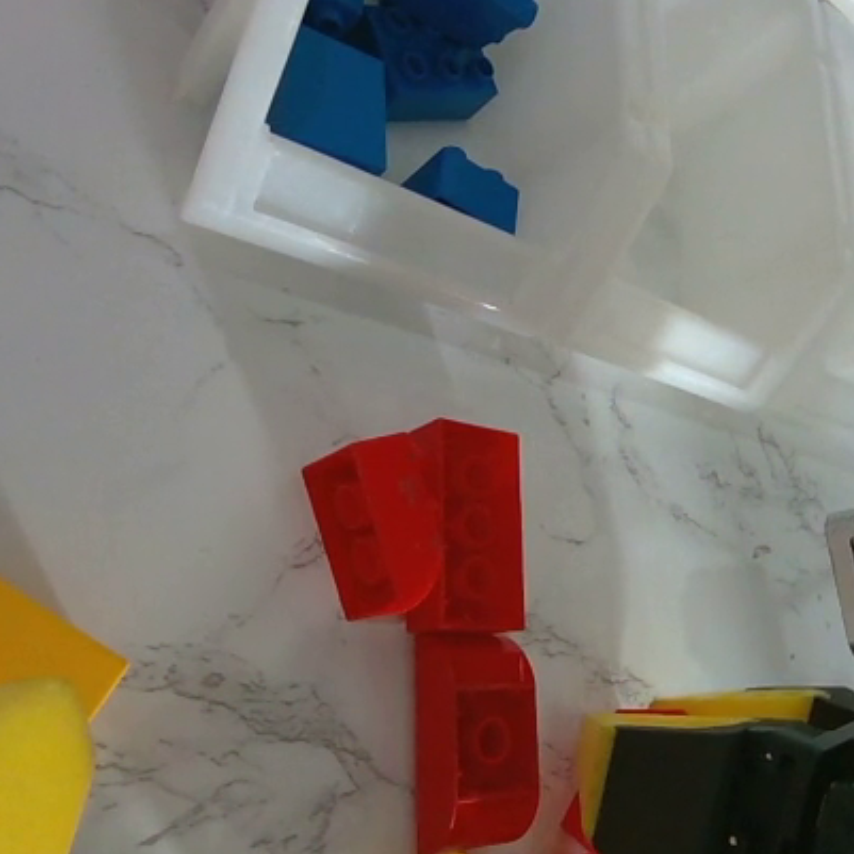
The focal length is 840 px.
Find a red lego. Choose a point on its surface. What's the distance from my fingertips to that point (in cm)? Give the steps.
Where the fingertips would meet: at (506, 727), depth ≈ 9.5 cm
Red lego: at (480, 789), depth ≈ 23.7 cm
Forward = object depth - fingertip depth = 23.7 - 9.5 = 14.2 cm
Right of the fingertips ≈ -0.6 cm
Down from the fingertips ≈ 6.2 cm
Total distance = √(forward² + right² + down²) = √(14.2² + (-0.6)² + 6.2²) = 15.5 cm
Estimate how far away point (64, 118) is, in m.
0.226
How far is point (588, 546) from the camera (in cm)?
31.5
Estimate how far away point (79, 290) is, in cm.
21.9
